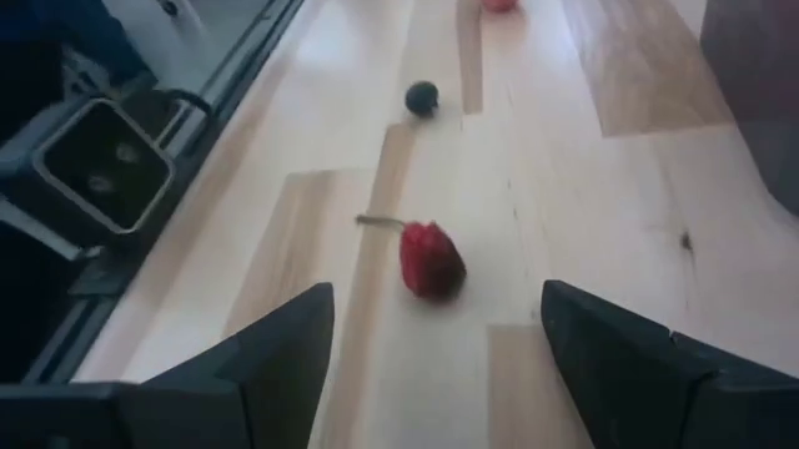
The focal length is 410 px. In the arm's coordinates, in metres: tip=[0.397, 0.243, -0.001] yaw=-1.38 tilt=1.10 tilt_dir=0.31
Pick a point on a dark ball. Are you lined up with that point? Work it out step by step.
Dark ball: pixel (422, 92)
Going straight down, the gripper lands at: (446, 316)
Error right in the image: about -0.001 m
Error up in the image: about 0.101 m
Image right, in the arm's axes = (cos(yaw), sin(yaw)) = (cos(-1.38), sin(-1.38)) = (0.190, -0.982)
Image up, in the arm's axes = (-sin(yaw), cos(yaw)) = (0.982, 0.190)
Move = error right * image right + error up * image up = -0.001 * (0.190, -0.982) + 0.101 * (0.982, 0.190) = (0.099, 0.020) m
Target = tip + move = (0.397, 0.243) + (0.099, 0.020) = (0.496, 0.263) m
Length of the move = sqrt(0.099^2 + 0.020^2) = 0.101 m
Lined up (within 0.02 m)? 0.101 >= 0.02, so no
